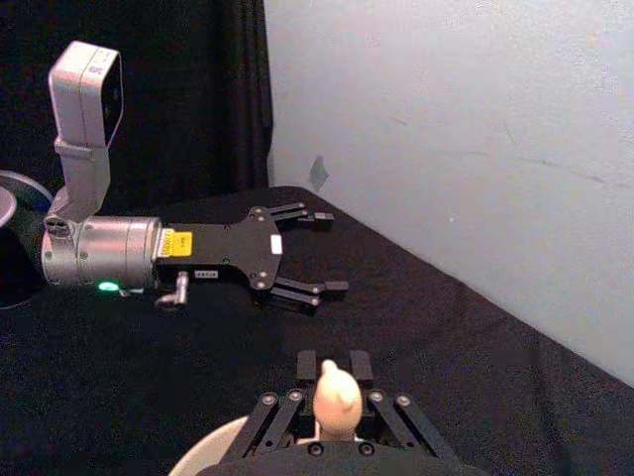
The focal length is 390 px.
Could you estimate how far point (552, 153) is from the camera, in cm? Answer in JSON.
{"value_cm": 38.5}
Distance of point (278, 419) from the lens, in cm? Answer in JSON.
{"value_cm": 12.0}
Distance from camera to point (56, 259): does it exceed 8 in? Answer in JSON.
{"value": true}
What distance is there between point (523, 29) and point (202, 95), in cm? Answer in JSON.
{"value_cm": 66.1}
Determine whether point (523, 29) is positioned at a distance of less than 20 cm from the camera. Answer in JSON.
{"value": false}
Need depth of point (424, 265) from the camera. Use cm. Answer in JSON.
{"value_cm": 55.2}
